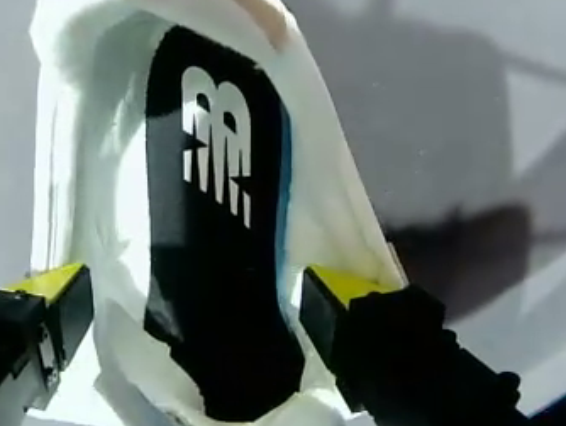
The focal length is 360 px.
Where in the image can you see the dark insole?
(217, 226)

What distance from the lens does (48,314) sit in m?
0.069

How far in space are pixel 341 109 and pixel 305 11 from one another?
0.055 meters

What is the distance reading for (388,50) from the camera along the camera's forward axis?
0.175m

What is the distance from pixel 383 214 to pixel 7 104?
0.745 feet

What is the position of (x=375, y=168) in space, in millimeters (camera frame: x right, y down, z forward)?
(51, -22, 191)

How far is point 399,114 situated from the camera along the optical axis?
185mm

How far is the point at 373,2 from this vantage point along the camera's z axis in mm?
167

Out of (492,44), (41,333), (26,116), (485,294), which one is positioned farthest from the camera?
(485,294)

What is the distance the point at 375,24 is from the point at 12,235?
0.813 ft

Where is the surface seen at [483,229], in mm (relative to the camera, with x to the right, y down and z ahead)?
(134, 18, 213)

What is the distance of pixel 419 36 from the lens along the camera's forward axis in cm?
17.5

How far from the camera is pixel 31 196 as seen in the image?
17.2 cm

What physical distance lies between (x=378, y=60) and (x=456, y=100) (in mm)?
56

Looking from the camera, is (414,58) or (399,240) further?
(399,240)

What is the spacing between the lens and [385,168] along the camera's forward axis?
19.2 centimetres

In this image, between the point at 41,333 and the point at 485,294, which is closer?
the point at 41,333

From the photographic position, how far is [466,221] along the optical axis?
0.209 meters
